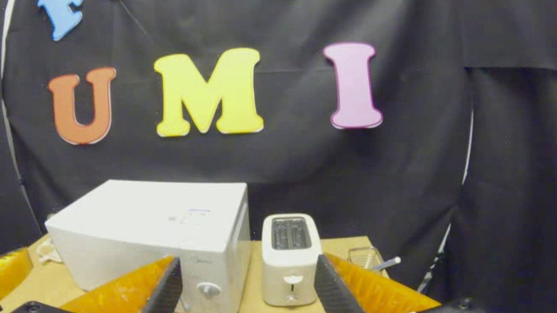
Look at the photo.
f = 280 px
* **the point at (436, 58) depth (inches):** 29.9
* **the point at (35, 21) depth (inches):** 26.2
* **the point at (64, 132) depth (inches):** 32.1
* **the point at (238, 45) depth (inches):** 31.5
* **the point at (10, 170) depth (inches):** 29.3
